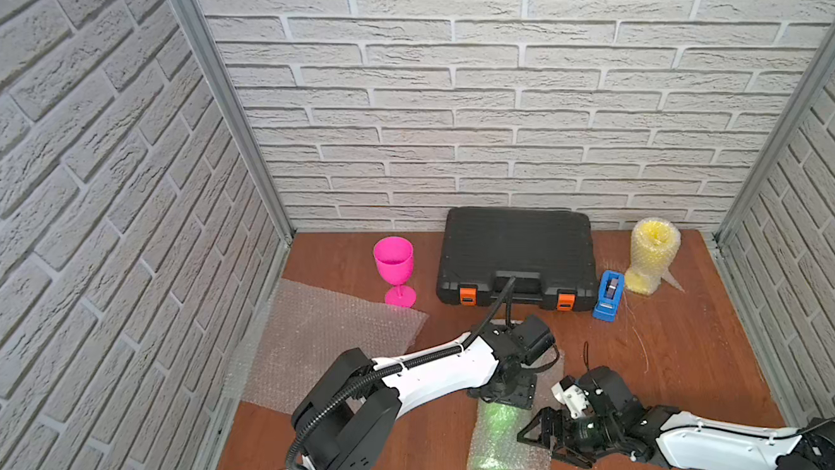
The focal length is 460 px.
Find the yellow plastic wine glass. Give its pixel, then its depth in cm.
(656, 241), 101.2 cm
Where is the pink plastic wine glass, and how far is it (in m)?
(392, 253), 0.991 m
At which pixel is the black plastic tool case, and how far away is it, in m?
(548, 259), 1.073 m
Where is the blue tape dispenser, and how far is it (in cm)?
(612, 284), 105.4 cm
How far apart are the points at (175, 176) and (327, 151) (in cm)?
34.5
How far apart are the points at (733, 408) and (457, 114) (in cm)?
85.2
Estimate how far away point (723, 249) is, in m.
1.264
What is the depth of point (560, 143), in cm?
106.2
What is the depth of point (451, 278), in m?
1.036
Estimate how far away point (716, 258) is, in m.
1.215
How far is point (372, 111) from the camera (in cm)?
100.0
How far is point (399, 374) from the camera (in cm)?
51.5
